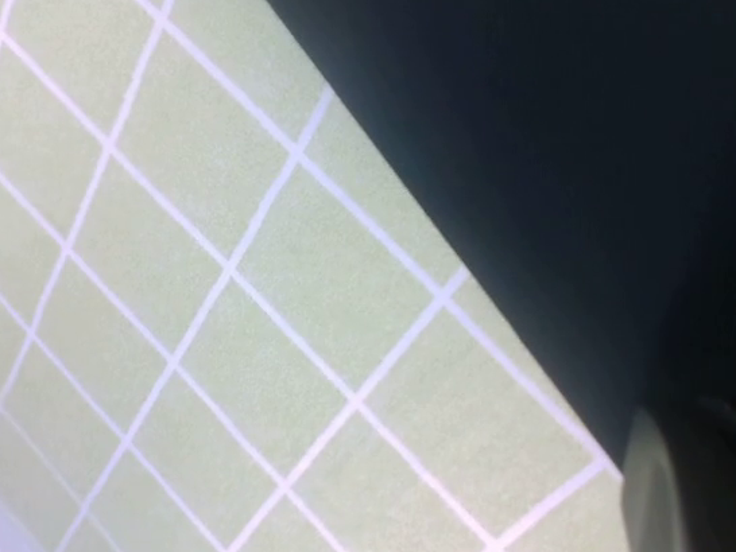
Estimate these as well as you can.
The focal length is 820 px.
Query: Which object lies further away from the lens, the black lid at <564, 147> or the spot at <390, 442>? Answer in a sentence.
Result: That's the spot at <390, 442>.
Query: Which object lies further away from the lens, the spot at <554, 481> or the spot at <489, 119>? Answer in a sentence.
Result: That's the spot at <554, 481>.
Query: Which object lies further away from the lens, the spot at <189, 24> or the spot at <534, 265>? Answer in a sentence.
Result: That's the spot at <189, 24>.
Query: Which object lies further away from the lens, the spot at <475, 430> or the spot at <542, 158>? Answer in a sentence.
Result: That's the spot at <475, 430>.
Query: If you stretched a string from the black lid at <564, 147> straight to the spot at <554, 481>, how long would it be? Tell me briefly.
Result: Around 3.1 inches.
